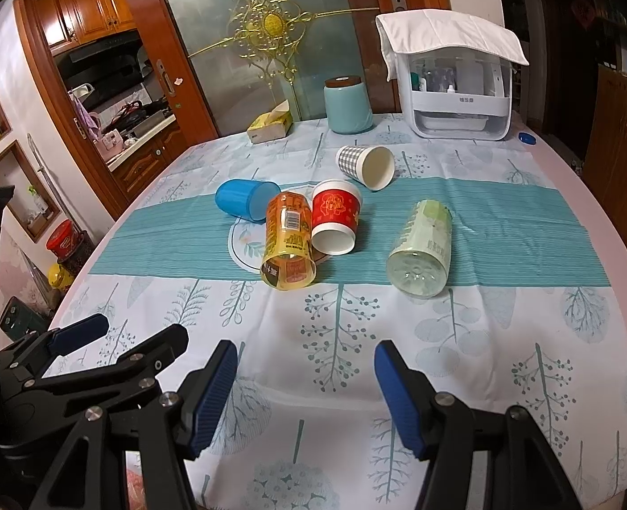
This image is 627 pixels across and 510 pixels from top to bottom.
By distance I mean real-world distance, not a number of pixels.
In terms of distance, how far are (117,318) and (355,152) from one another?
475mm

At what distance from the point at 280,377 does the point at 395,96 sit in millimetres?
783

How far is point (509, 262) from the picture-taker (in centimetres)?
28.2

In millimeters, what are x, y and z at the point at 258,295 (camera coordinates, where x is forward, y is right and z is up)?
(331, -68, -49)

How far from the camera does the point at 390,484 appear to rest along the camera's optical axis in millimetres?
159

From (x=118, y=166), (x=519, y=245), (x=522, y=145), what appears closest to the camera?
(x=519, y=245)

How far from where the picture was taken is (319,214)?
329 mm

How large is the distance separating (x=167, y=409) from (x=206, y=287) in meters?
0.311

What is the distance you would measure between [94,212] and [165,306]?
1466 millimetres

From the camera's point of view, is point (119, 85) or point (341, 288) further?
point (119, 85)

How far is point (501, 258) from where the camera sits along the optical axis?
0.949 feet

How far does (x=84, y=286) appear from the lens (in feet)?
1.472

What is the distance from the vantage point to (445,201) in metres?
0.382

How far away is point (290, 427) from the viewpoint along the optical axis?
0.212 metres

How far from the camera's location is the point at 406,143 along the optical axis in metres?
0.535

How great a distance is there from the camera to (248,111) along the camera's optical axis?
0.802m

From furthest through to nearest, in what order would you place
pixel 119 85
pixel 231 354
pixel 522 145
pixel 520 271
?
pixel 119 85 > pixel 522 145 > pixel 520 271 > pixel 231 354

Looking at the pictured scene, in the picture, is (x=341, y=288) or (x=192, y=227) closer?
(x=341, y=288)

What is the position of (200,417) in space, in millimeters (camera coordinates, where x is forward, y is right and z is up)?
(69, -35, -50)

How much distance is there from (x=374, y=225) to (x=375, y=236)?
23mm

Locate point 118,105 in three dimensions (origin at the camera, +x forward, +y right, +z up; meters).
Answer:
(1.543, -1.554, 1.252)

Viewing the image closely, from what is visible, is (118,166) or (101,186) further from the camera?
(118,166)

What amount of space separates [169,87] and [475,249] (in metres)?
1.011
